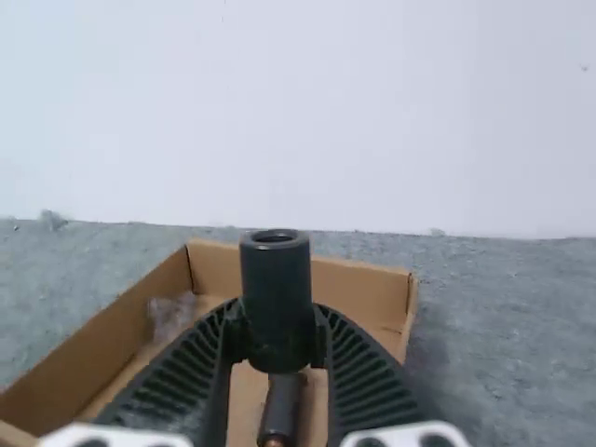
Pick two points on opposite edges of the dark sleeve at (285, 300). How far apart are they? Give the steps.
True size ≈ 1.9 cm
Edges: (241, 303), (312, 299)
Size in pixels = √((312 − 241)² + (303 − 299)²) = 71 px
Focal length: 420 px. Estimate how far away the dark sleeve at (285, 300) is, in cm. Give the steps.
Depth = focal length × true size / size in pixels = 420 × 1.9 / 71 = 11.2 cm
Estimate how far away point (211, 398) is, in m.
0.09
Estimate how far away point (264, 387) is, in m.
0.23
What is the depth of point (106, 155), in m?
0.41
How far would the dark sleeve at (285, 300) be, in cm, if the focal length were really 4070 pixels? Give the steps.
Depth = focal length × true size / size in pixels = 4070 × 1.9 / 71 = 108.9 cm
